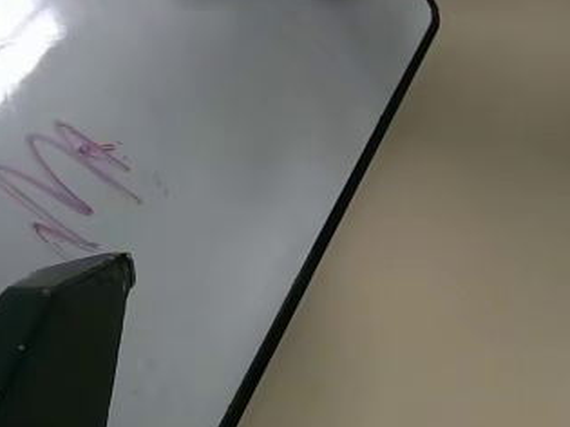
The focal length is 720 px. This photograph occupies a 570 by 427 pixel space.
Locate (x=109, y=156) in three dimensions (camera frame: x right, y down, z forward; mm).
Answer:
(-43, -14, 177)

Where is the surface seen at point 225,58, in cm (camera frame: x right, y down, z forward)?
(-1.7, -4.5, 20.9)

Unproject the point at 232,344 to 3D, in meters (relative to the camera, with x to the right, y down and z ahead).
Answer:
(-0.013, 0.034, 0.184)

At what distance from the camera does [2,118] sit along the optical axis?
162 mm

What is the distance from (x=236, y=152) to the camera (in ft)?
0.662

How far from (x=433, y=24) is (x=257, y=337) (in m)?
0.157

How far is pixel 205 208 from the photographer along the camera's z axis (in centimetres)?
19.0

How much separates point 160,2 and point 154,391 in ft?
0.345

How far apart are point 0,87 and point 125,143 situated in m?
0.031

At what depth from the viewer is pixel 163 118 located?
0.623 feet

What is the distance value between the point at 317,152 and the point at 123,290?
0.401 ft

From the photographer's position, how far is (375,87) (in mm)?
248

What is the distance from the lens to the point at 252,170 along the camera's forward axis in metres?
0.204

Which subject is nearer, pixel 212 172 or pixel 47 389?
pixel 47 389

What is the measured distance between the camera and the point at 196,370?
0.175 m

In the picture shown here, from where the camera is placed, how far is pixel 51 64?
0.571 ft

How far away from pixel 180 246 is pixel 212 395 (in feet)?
0.123

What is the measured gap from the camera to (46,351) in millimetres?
73

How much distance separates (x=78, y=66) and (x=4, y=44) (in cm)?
1.8
